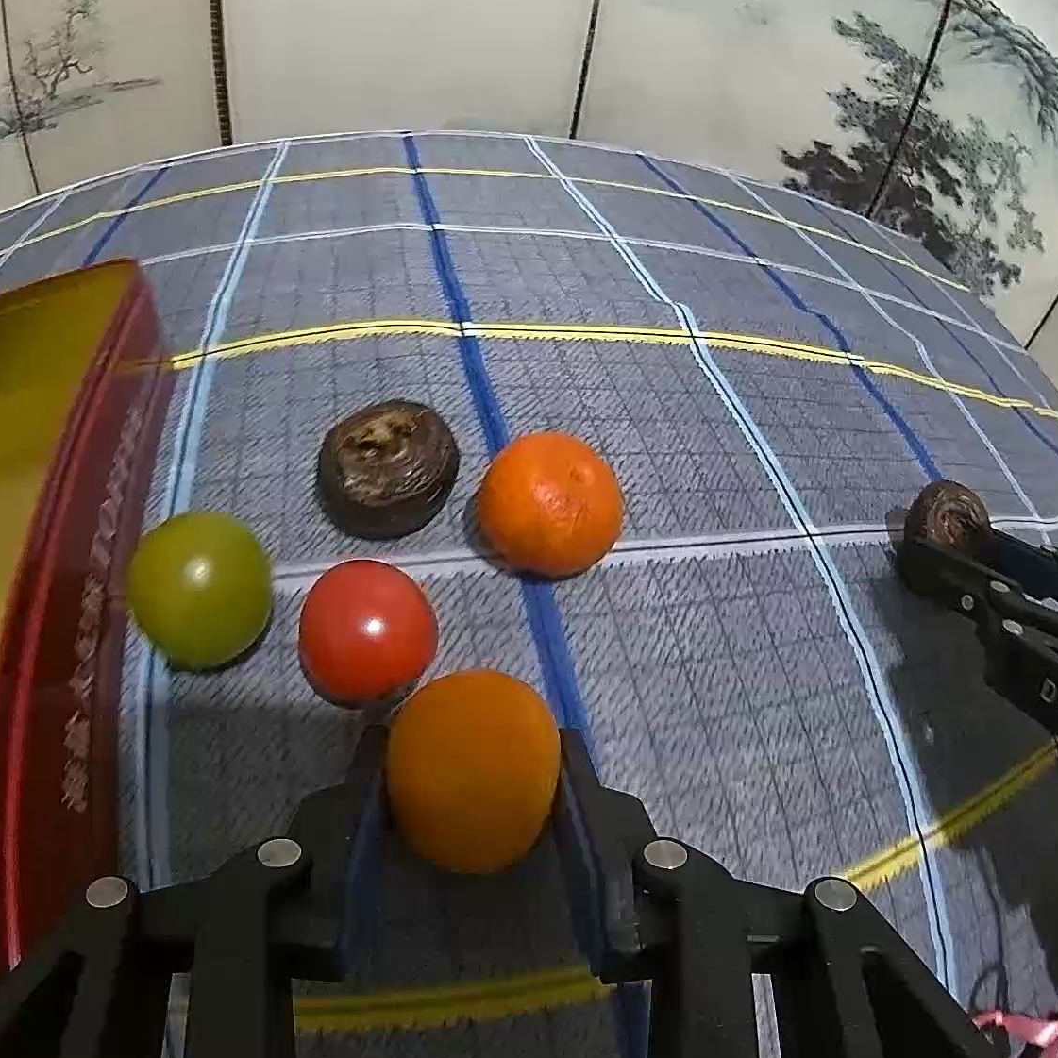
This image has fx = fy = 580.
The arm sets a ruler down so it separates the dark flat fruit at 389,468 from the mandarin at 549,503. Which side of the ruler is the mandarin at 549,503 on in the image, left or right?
Right

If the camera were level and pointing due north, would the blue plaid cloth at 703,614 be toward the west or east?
East

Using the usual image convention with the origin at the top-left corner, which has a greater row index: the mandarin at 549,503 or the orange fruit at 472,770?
The orange fruit

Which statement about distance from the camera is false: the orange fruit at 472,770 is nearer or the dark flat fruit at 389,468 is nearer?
The dark flat fruit is nearer

